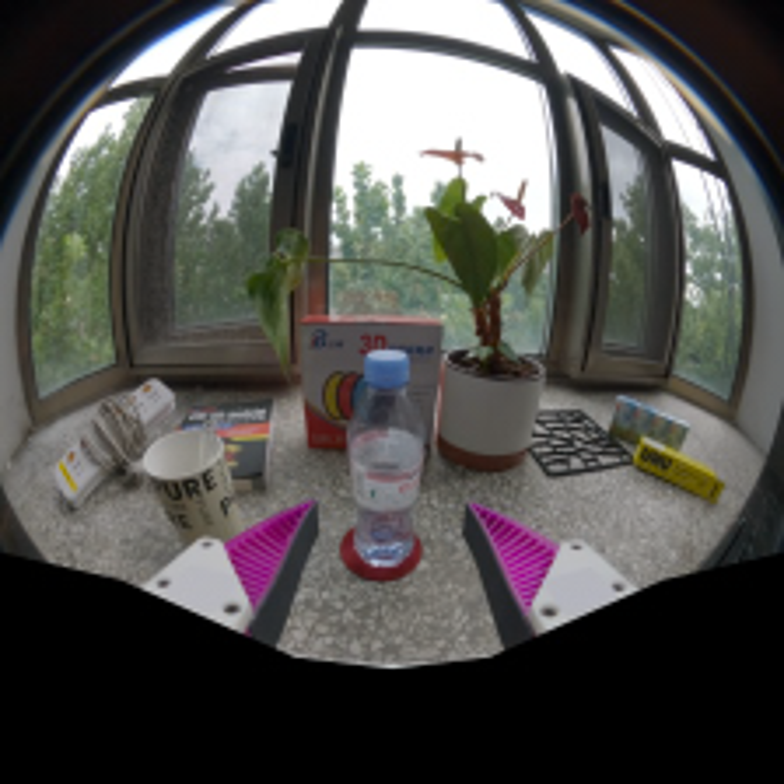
need width of the bottle located at (386, 428)
Measure in metres. Roughly is fine. Digits only.
0.05

how far away is the bottle located at (386, 428) from the camera in this shot
Measure in metres. Roughly is fine. Digits only.
0.22

camera to the cup located at (176, 456) distance pls
Measure in metres. Roughly is fine. Digits only.
0.24

